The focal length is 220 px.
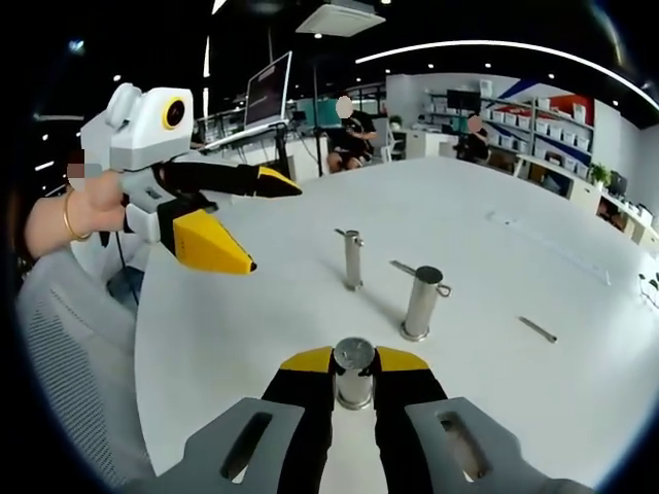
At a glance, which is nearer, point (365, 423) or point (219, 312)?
point (365, 423)

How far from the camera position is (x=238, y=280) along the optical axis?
0.238m

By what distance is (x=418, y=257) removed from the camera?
0.258 metres

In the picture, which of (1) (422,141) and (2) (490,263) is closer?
(2) (490,263)

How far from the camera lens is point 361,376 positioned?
9.4 centimetres

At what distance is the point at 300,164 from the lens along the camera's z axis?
1.997 metres

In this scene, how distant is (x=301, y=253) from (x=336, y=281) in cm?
7.3

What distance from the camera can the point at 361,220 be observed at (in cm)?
35.0

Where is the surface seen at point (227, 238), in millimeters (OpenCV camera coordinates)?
(-54, -6, 91)

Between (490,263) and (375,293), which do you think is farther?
(490,263)

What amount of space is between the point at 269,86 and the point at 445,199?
65.1 centimetres

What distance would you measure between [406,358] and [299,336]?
112mm

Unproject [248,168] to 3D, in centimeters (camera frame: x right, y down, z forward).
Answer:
(-8.2, -7.1, 16.6)

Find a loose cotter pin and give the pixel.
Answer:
(538,329)

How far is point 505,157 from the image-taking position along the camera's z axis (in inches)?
140.30

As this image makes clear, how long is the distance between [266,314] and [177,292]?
14.2 cm

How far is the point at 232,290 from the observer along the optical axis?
22.4cm

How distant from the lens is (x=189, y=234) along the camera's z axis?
8.6 cm
